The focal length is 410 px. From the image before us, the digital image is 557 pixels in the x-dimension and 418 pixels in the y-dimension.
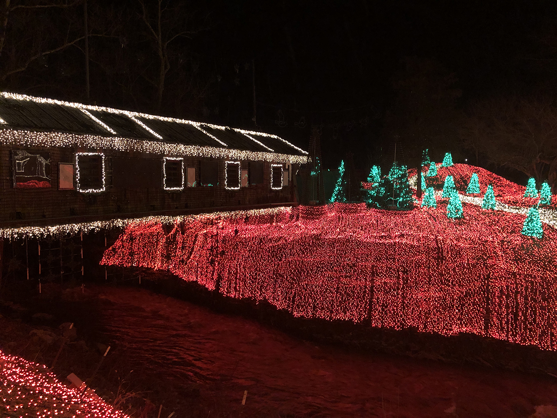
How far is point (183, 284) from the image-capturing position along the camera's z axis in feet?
42.0

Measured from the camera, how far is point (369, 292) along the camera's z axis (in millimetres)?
10109

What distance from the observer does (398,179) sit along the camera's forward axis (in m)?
22.7

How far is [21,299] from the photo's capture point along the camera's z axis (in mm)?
11367

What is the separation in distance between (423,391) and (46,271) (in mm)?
11658

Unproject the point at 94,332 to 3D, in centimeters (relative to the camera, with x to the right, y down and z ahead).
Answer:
(-423, 285, 952)

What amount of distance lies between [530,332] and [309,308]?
15.2 ft

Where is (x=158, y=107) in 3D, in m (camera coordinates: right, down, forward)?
(-7.13, -6.01, 24.48)

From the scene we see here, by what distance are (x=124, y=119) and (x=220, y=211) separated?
536 cm

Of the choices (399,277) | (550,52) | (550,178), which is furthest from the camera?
(550,178)

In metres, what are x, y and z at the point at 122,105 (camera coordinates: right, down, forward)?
(-10.03, -6.68, 26.62)

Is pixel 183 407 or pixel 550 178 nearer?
pixel 183 407

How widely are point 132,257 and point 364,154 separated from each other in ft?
131

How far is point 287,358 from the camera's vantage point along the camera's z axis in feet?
28.4

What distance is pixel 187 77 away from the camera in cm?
2947

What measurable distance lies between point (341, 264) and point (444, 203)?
17700mm

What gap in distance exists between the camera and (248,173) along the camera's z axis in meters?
19.9

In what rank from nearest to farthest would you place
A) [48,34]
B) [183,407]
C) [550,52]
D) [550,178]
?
[183,407], [48,34], [550,52], [550,178]

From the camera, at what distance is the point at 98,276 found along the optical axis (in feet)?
45.8

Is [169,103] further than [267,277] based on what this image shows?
Yes

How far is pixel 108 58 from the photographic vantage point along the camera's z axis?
2452cm

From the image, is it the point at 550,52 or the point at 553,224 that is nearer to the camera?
the point at 553,224

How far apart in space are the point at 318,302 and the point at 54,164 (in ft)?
28.6
